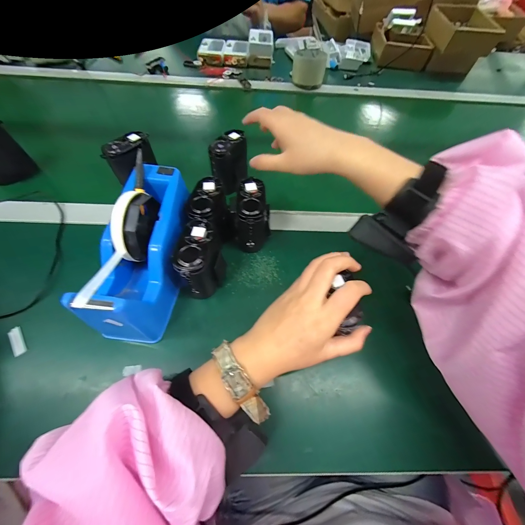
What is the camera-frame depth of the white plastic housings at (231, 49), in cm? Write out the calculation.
Edges: (198, 48), (274, 50)
True span parallel to the image plane ~ 21.0 cm
Span in the image = sqrt((274 - 198)**2 + (50 - 48)**2) = 76 px
Focal length ~ 240 px
Depth = focal length * true span / span in the image = 240 * 21.0 / 76 = 66.3 cm
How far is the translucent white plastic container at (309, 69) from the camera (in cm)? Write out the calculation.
Edges: (309, 49), (309, 89)
True span parallel to the image plane ~ 10.4 cm
Span in the image = 89 - 49 = 40 px
Depth = focal length * true span / span in the image = 240 * 10.4 / 40 = 62.4 cm
